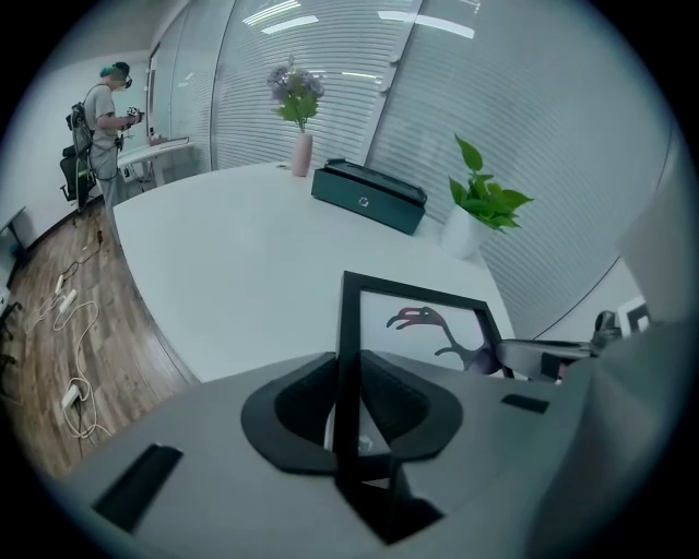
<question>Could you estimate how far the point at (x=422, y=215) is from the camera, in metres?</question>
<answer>0.303 m</answer>
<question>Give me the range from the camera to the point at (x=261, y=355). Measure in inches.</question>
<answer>4.2 in</answer>
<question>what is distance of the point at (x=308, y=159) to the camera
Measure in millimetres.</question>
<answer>418 mm</answer>
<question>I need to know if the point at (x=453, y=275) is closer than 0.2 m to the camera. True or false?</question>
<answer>False</answer>
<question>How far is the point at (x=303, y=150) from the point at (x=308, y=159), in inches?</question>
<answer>1.3 in</answer>
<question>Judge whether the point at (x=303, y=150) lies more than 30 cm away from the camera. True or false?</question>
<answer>True</answer>
